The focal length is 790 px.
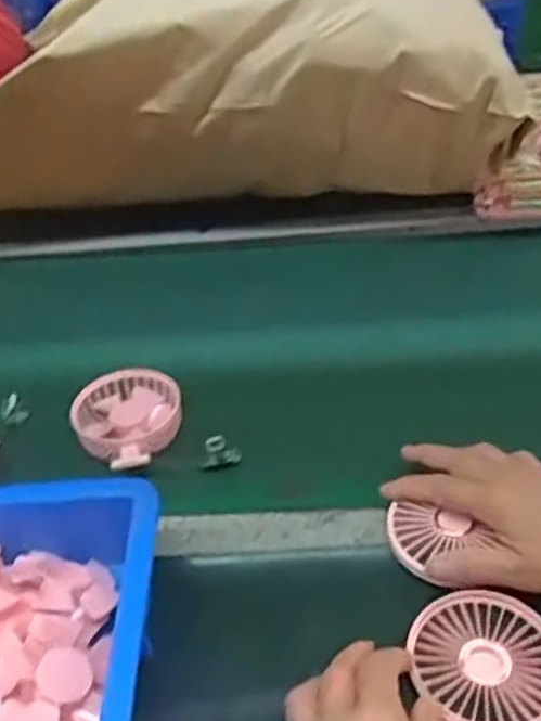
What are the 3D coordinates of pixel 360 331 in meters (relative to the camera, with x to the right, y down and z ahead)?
(0.086, -0.028, 0.766)

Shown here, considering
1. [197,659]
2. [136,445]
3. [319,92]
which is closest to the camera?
[197,659]

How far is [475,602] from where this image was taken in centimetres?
50.9

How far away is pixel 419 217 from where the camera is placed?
898mm

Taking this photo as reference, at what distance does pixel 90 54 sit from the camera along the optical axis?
0.864 m

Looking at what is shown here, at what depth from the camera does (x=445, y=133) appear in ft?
2.810

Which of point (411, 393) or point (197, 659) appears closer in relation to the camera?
point (197, 659)

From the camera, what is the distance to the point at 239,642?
50.5cm

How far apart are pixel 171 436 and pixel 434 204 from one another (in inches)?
17.47

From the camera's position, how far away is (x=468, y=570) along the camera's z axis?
0.505 meters

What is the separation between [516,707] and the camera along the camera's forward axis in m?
0.457

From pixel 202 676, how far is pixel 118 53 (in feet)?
2.176

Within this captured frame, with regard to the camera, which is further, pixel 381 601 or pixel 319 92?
pixel 319 92

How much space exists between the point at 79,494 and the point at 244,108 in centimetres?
50.9

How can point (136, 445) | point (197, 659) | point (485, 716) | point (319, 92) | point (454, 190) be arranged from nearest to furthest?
point (485, 716) → point (197, 659) → point (136, 445) → point (319, 92) → point (454, 190)

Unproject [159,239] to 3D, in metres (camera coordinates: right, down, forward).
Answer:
(-0.133, -0.146, 0.943)

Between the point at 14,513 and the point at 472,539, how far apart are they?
0.303 m

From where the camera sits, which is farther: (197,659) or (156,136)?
(156,136)

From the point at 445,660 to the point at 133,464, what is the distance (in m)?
0.270

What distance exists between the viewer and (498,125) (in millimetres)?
841

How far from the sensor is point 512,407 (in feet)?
2.236

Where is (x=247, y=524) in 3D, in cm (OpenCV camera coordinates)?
(-1.7, 11.8, 57.2)
